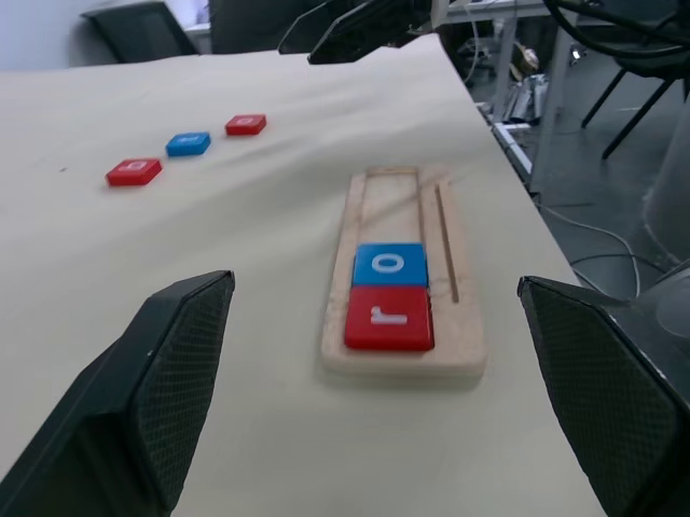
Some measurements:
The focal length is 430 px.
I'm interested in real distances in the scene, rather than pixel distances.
Q: The spot at pixel 418,166 from the spot at pixel 432,501, distance?
A: 8.0 in.
Q: Relative to the spot at pixel 617,385, how far back does the spot at pixel 403,294 sit?
A: 4.1 in.
Q: The spot at pixel 214,211 to the spot at pixel 370,157, how far?
A: 4.5 in.
Q: Compare the depth of the spot at pixel 370,157 and the spot at pixel 437,382; which is closer to the camera?
A: The spot at pixel 437,382.
